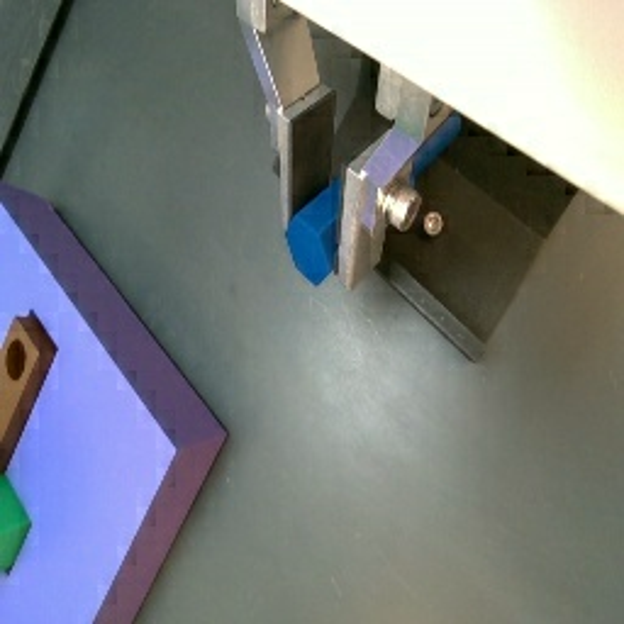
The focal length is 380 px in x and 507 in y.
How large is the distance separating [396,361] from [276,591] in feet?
0.42

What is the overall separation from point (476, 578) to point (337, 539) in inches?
2.91

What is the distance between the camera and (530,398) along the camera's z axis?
0.19 m

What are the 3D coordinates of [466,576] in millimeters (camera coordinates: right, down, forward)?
(84, 101, 195)

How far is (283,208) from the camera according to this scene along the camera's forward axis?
0.15 m

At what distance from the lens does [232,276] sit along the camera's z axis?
257mm

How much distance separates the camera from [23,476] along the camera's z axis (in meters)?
0.24

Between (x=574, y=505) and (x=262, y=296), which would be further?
(x=262, y=296)

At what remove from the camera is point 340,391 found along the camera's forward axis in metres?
0.23

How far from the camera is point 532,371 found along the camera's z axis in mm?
191

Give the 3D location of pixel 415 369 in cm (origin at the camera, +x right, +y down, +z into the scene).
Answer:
(6.1, 2.3, 21.1)

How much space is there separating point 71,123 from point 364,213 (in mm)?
313

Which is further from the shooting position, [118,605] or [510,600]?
[118,605]

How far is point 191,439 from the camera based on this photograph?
0.21m

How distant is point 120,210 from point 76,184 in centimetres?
5.5

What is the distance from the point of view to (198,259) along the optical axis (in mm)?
268

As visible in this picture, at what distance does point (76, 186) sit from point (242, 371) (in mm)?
197

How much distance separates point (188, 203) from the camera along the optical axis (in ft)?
0.90

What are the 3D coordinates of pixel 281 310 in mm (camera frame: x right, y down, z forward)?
(-15, -2, 243)

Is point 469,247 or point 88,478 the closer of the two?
point 469,247

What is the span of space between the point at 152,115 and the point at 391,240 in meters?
0.20
